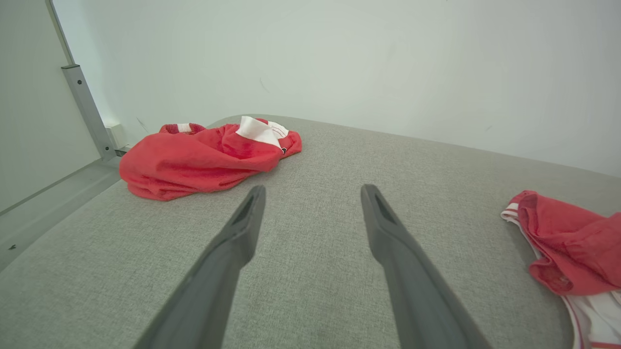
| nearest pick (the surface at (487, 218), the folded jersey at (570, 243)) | The folded jersey at (570, 243). |
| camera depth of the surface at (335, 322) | 17 centimeters. |
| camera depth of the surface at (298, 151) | 35 centimeters. |
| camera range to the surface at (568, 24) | 44 centimeters. |
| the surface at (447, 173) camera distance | 32 centimeters. |
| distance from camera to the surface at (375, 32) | 53 centimeters. |
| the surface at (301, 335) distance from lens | 16 centimeters. |
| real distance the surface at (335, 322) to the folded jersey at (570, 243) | 20 centimeters. |
